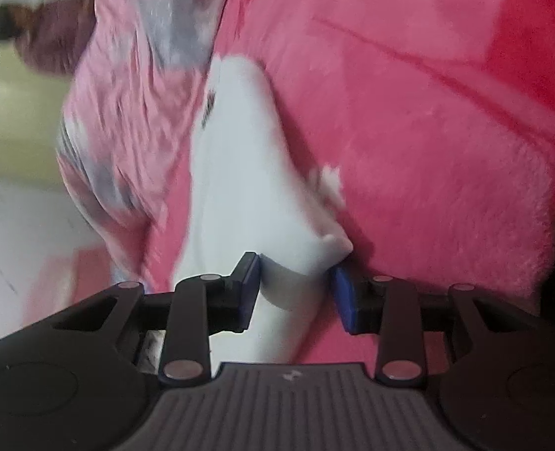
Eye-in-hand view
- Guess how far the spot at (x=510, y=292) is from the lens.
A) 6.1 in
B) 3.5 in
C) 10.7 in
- B
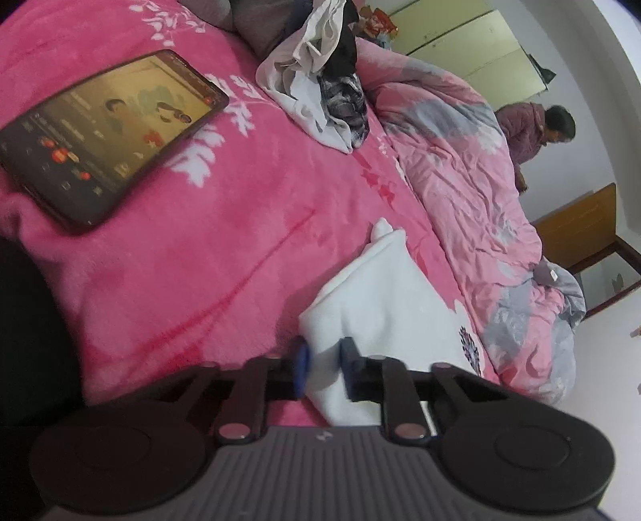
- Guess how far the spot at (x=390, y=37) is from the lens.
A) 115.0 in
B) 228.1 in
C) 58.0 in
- C
